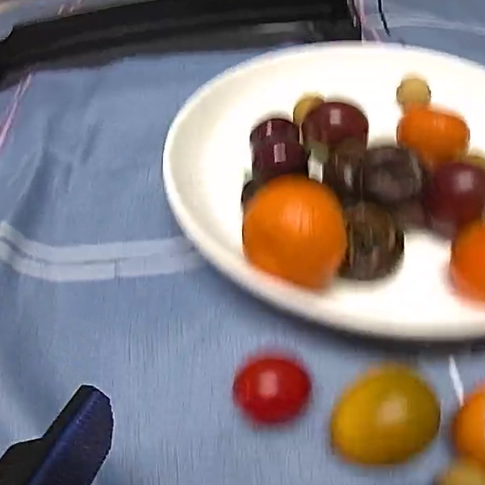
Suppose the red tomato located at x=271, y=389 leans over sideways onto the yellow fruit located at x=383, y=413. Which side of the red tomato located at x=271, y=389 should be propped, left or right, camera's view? right
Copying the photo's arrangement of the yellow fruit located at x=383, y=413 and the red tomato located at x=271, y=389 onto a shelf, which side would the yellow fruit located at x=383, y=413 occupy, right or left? right
